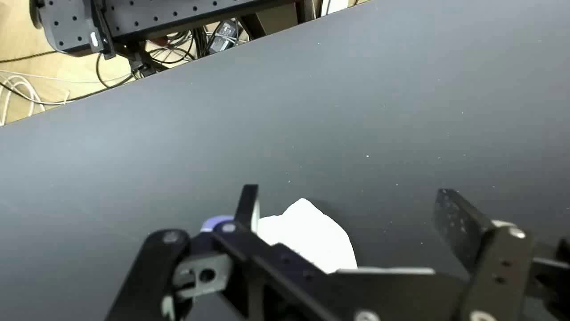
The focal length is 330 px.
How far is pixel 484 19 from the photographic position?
461mm

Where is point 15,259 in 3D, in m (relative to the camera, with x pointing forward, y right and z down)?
(0.536, -0.445, 0.159)

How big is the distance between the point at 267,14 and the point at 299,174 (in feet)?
1.020

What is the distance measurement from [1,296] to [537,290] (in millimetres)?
729

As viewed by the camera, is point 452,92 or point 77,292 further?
point 77,292

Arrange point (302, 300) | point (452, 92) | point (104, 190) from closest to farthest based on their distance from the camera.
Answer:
point (302, 300) < point (452, 92) < point (104, 190)

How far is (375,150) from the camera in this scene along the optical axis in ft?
1.574

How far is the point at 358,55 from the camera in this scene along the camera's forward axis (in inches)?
18.75

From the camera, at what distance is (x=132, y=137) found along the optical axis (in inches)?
20.01

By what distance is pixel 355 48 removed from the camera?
0.476 metres

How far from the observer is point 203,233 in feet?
0.397

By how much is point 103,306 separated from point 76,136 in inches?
10.98

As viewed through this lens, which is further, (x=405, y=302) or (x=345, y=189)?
(x=345, y=189)

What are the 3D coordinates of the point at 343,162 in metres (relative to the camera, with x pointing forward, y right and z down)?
(0.484, 0.083, 0.000)

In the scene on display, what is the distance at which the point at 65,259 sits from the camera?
530 mm

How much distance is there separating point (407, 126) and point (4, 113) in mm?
1803

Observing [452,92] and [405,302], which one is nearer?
[405,302]

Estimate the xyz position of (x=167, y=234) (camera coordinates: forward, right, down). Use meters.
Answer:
(0.107, -0.039, 0.024)

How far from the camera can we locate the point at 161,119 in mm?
503

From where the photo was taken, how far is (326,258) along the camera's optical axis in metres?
0.483

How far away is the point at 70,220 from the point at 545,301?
60.1cm

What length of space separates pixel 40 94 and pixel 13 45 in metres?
0.255

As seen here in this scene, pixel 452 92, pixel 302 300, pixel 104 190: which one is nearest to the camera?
pixel 302 300
